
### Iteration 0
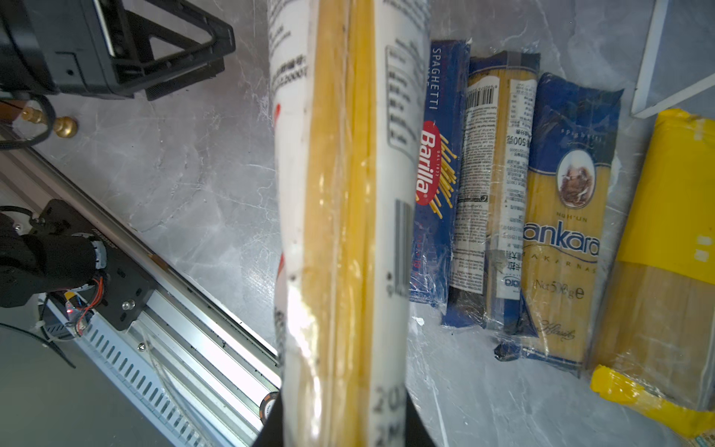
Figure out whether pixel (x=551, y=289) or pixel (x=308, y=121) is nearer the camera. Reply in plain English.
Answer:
Pixel (x=308, y=121) is nearer the lens.
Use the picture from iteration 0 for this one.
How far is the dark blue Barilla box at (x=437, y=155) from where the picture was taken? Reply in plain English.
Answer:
Around 10.0 inches.
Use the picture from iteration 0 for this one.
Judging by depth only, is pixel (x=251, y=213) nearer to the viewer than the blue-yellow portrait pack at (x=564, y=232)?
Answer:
no

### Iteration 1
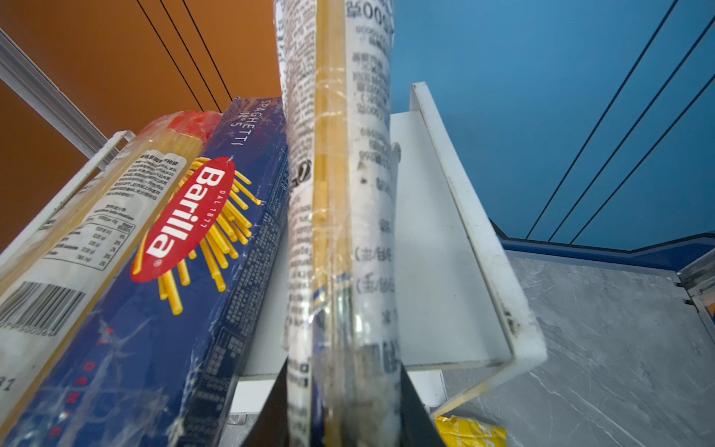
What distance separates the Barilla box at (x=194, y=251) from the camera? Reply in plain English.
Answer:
It's roughly 4.6 inches from the lens.
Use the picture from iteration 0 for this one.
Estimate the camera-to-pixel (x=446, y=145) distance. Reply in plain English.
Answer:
10.2 inches or so.
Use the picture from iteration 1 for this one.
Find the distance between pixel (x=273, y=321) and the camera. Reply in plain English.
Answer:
It's roughly 5.3 inches from the lens.
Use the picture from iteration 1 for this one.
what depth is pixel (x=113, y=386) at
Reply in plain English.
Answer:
Somewhere near 3.3 inches.
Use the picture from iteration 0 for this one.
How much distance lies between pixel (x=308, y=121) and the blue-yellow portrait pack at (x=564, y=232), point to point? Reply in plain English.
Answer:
It's about 11.1 inches.
